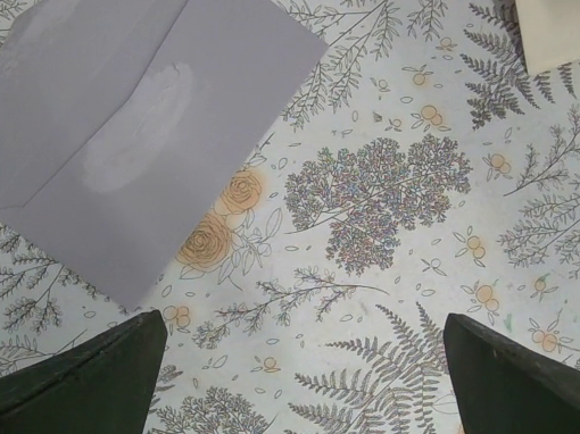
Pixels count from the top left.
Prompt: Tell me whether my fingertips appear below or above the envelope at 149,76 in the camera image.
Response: Below.

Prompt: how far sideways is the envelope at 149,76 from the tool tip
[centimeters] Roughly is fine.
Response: Left: 10 centimeters.

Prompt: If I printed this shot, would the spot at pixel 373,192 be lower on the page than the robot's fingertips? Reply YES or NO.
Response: NO.

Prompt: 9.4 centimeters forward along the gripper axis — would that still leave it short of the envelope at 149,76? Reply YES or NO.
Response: YES.

